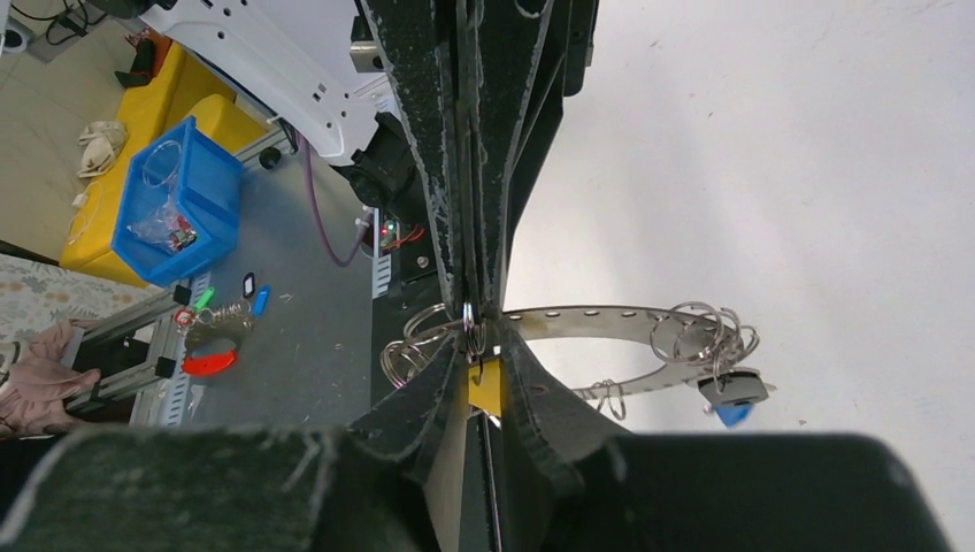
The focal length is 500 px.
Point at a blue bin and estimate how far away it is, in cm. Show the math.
Location: (208, 175)
Edges: (115, 252), (239, 161)
Apparent size = sqrt((239 - 115)^2 + (252 - 161)^2) = 154 px
Physical size: about 24.8 cm
Depth = focal length * physical size / apparent size = 500 * 24.8 / 154 = 80.5 cm
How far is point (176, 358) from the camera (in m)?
0.758
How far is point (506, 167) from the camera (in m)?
0.123
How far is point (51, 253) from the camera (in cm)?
226.0
